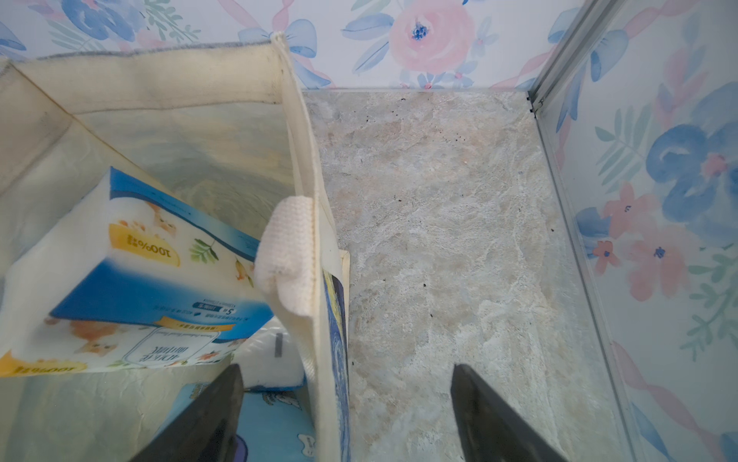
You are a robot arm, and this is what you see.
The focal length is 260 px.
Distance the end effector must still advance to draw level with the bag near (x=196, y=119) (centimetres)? 11.0 cm.
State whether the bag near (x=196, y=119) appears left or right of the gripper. Left.
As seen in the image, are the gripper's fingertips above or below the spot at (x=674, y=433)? Above.
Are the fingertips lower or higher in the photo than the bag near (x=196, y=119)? Lower.
